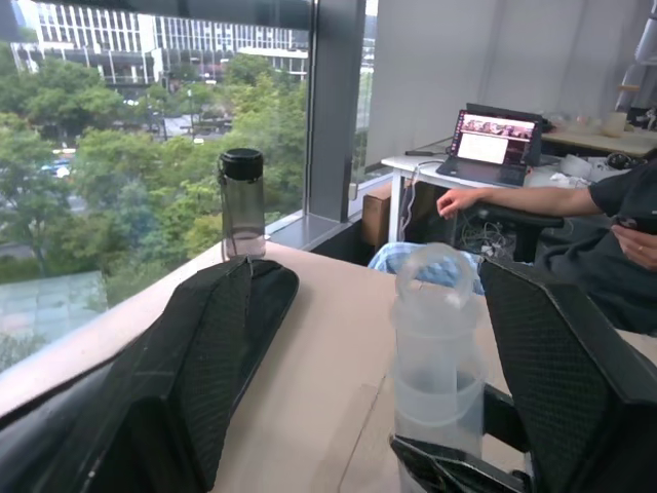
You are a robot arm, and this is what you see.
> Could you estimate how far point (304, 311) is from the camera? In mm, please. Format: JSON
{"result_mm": 538}
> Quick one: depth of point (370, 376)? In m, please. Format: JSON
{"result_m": 0.442}
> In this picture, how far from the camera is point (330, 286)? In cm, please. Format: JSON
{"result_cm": 59.7}
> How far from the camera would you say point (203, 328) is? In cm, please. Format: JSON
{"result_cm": 6.8}
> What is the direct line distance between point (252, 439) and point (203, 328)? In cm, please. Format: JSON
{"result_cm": 33.4}
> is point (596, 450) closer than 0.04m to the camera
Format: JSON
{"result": false}
